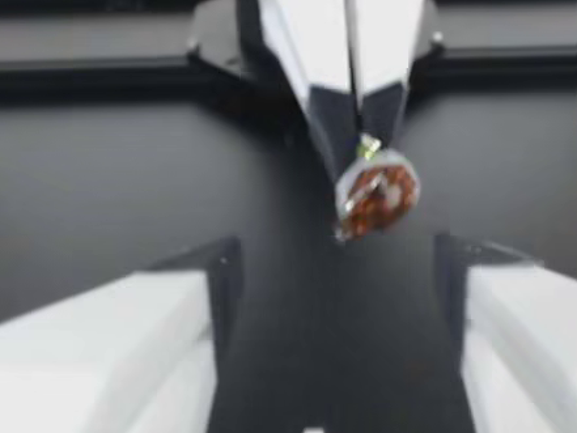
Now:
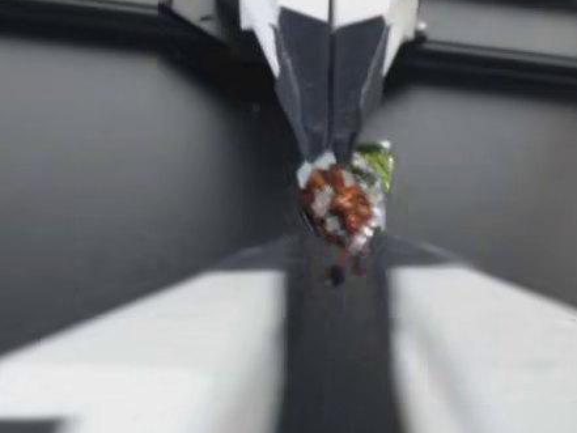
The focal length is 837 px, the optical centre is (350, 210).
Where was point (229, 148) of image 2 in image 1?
[270, 181]
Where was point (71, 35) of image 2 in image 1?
[109, 97]
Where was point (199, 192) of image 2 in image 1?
[246, 227]
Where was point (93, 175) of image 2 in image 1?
[145, 225]
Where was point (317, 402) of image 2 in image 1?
[381, 411]
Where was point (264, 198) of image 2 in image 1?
[309, 224]
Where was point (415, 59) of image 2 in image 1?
[437, 69]
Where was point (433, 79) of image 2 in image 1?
[458, 86]
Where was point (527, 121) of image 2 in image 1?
[556, 113]
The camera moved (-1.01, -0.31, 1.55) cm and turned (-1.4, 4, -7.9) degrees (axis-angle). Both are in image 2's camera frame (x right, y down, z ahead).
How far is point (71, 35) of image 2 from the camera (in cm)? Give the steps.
Match in image 1: (109, 97)
Lens distortion: small
Without the rotation = (109, 97) rotated by (1.4, -4, 7.9) degrees = (63, 36)
Parallax in x = 63 - 71 = -8 px, too small to triangulate
Depth by eye: about 58.6 cm
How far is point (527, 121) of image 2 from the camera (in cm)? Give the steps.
Match in image 1: (556, 113)
Lens distortion: small
Without the rotation = (556, 113) rotated by (1.4, -4, 7.9) degrees = (508, 119)
Parallax in x = 508 - 527 = -19 px
Pixels from centre = 508 - 350 = 158 px
Depth = (focal length * move right - pixels from centre * move ahead) / parallax = (837 * (-1.01) - 158 * 1.55) / (-19) = (-845.37 - 244.9) / (-19) = -1090.27 / (-19) = 57.4 cm
